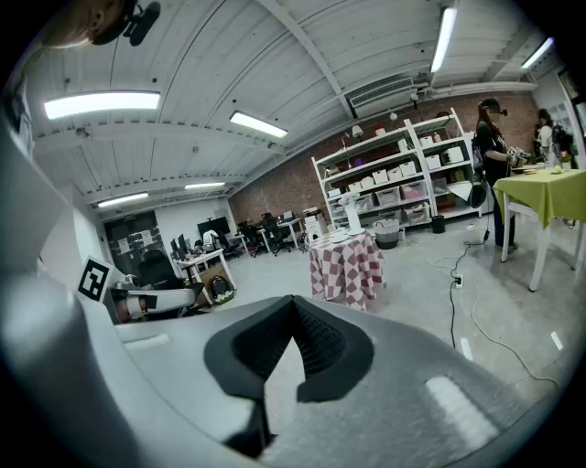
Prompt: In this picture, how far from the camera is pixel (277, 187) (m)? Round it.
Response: 4.21 metres

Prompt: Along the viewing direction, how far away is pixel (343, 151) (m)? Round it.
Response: 2.40 metres

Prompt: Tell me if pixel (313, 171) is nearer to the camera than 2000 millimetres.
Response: no

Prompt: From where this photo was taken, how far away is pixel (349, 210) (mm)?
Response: 1138 millimetres

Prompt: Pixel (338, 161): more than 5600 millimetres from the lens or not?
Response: no

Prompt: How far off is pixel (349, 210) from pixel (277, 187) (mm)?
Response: 3420 millimetres

